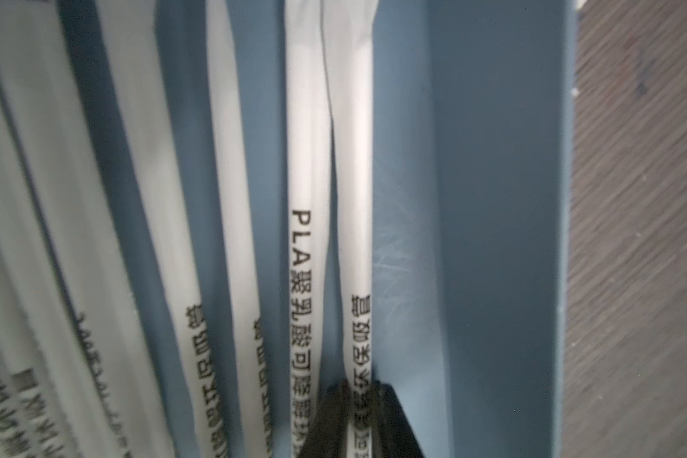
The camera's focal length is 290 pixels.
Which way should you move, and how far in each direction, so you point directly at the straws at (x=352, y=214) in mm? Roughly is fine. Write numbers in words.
zero millimetres left, then fifty-nine millimetres up
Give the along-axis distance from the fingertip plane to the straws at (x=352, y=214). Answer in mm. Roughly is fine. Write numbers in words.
eleven millimetres
